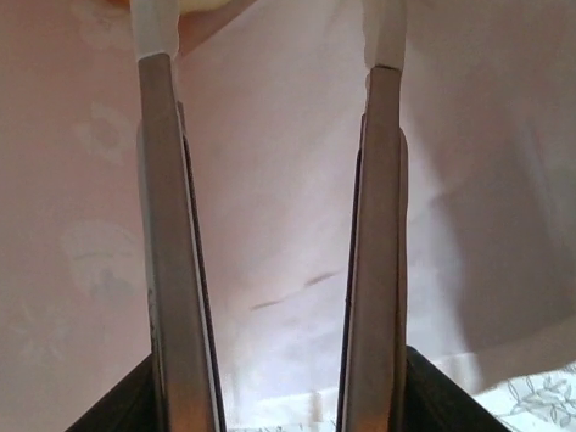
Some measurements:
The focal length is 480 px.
Operator: Depth reading at point x=333, y=181? Measure in centimeters. Tell me briefly.
Robot: From the viewpoint of this photo, point x=333, y=181 is 26.9 cm away.
Operator: Depth reading at point x=335, y=304? Measure in centimeters. Tell me briefly.
Robot: From the viewpoint of this photo, point x=335, y=304 is 27.3 cm away.
Operator: Depth reading at point x=311, y=101? Measure in centimeters. Tell me briefly.
Robot: From the viewpoint of this photo, point x=311, y=101 is 27.1 cm away.
Operator: Depth reading at point x=113, y=398? Measure in centimeters. Tell me briefly.
Robot: From the viewpoint of this photo, point x=113, y=398 is 7.0 cm away.
Operator: Depth reading at point x=264, y=349? Measure in centimeters. Tell me briefly.
Robot: From the viewpoint of this photo, point x=264, y=349 is 29.7 cm away.
